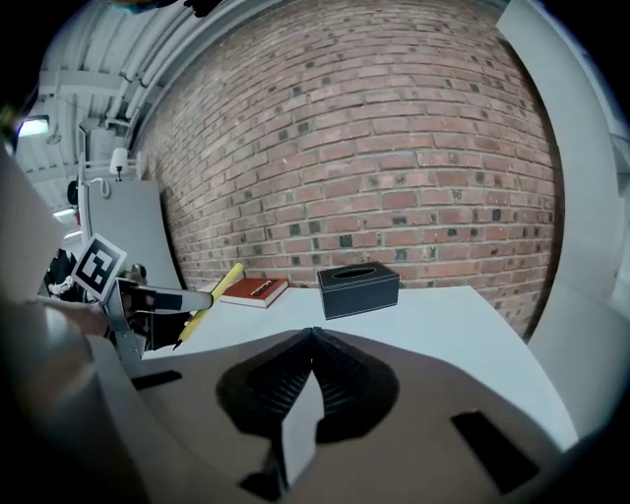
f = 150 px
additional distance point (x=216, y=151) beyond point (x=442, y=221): 0.167 m
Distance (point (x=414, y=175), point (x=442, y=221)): 0.163 m
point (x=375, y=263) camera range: 0.434 m
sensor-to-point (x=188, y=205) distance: 0.680 m
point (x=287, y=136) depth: 0.435 m
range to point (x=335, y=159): 0.418 m
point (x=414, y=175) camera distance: 0.360 m
